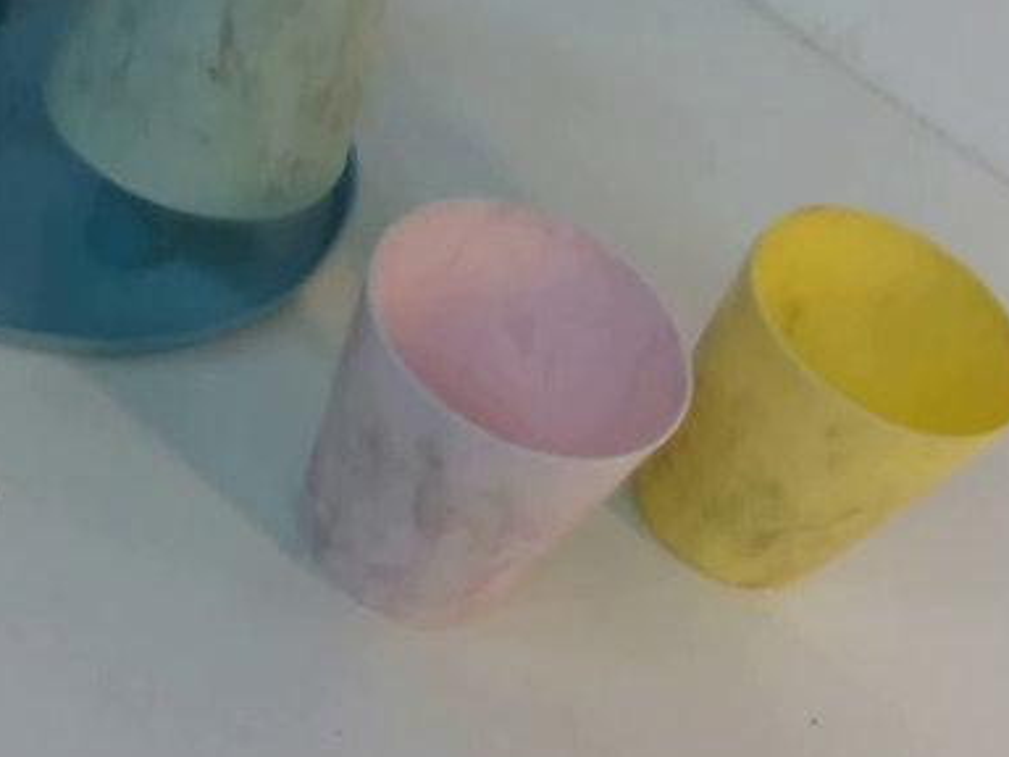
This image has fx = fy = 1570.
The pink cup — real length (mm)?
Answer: The overall length of the pink cup works out to 104 millimeters.
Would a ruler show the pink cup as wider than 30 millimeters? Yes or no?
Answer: Yes.
